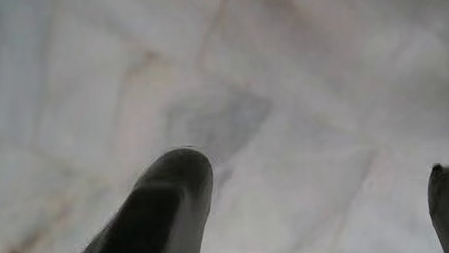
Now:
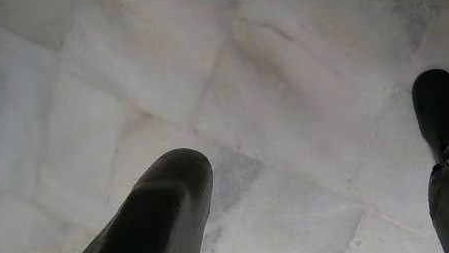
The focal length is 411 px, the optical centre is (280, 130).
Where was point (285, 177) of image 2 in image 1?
[296, 117]
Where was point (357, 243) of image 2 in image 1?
[369, 185]
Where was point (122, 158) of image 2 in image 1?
[126, 100]
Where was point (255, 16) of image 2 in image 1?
out of view
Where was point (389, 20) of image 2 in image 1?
out of view
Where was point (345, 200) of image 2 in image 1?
[357, 141]
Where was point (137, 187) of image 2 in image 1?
on the gripper
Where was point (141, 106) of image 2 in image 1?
[145, 45]
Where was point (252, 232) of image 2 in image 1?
[261, 175]
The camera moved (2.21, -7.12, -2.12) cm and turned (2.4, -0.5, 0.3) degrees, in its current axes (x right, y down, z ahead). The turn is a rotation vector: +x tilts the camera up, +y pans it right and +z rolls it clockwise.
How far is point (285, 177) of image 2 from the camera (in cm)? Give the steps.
Same point in image 1: (296, 117)
Lens distortion: small
With the camera's turn undone = (296, 117) rotated by (-2.4, 0.5, -0.3) degrees = (300, 134)
Parallax in y = 134 - 177 = -43 px
Pixels from centre = 134 - 130 = 4 px
Depth = (focal length × move down - pixels from centre × move ahead) / parallax = (411 × (-7.12) - 4 × (-2.12)) / (-43) = (-2926.32 - (-8.48)) / (-43) = -2917.84 / (-43) = 67.9 cm
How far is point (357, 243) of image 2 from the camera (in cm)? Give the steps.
Same point in image 1: (369, 185)
Lens distortion: small
With the camera's turn undone = (369, 185) rotated by (-2.4, 0.5, -0.3) degrees = (374, 202)
Parallax in y = 202 - 243 = -41 px
Pixels from centre = 202 - 130 = 72 px
Depth = (focal length × move down - pixels from centre × move ahead) / parallax = (411 × (-7.12) - 72 × (-2.12)) / (-41) = (-2926.32 - (-152.64)) / (-41) = -2773.68 / (-41) = 67.7 cm
